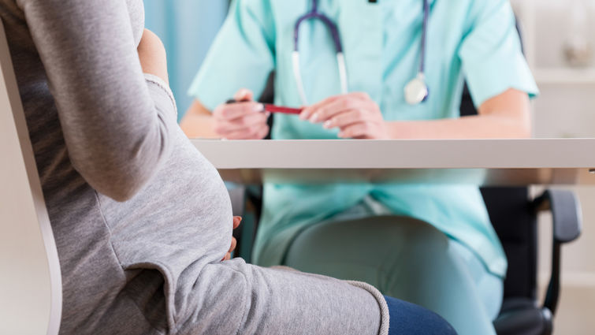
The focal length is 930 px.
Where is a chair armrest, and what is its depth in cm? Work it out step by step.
Location: (561, 232)
Endpoints: (553, 313), (563, 190)
Size in pixels = √((563 − 553)² + (313 − 190)²) = 123 px
Actual size ≈ 23.6 cm
Depth = focal length × actual size / size in pixels = 930 × 23.6 / 123 = 178.4 cm
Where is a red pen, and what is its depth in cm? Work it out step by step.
Location: (276, 108)
Endpoints: (227, 101), (301, 112)
Size in pixels = √((301 − 227)² + (112 − 101)²) = 75 px
Actual size ≈ 12.6 cm
Depth = focal length × actual size / size in pixels = 930 × 12.6 / 75 = 156.2 cm
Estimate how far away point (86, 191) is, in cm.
103.1
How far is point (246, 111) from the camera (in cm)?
164.9
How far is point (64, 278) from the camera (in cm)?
102.5
